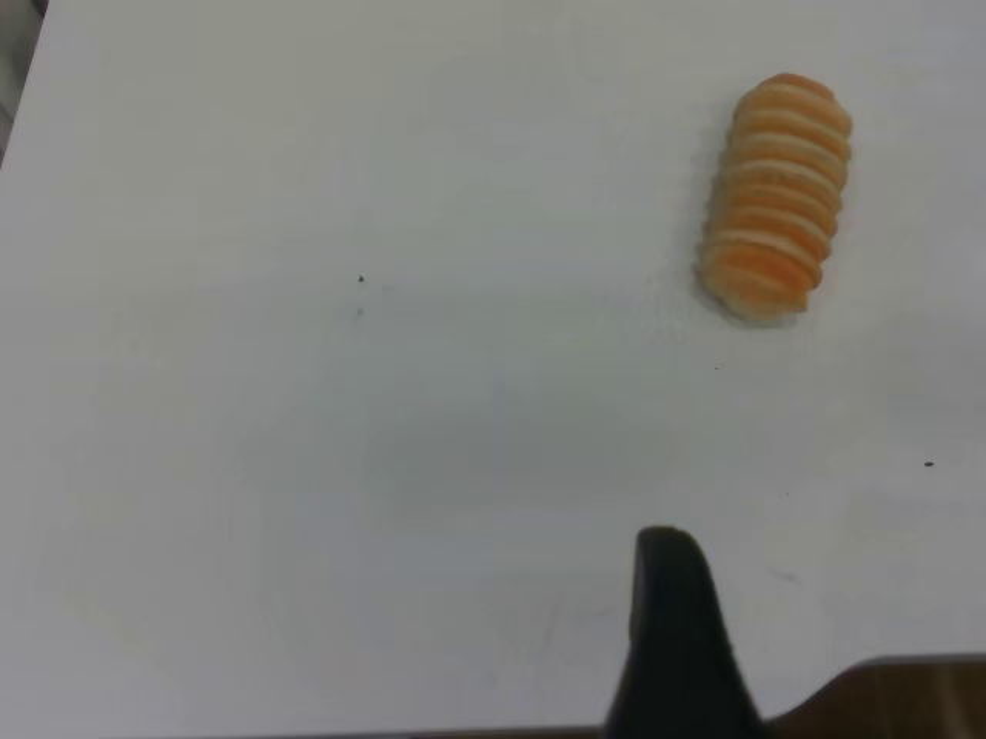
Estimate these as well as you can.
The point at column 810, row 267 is 32 millimetres above the table.
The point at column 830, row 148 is 33 millimetres above the table.
